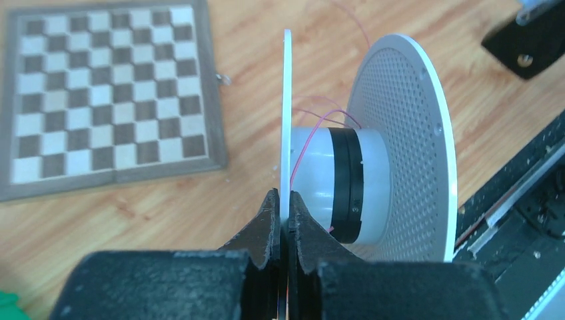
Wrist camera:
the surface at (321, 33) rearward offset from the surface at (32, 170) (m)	0.128
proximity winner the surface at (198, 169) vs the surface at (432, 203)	surface at (432, 203)
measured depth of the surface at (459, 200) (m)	0.443
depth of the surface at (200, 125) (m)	0.397
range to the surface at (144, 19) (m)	0.434
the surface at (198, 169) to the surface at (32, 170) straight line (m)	0.206
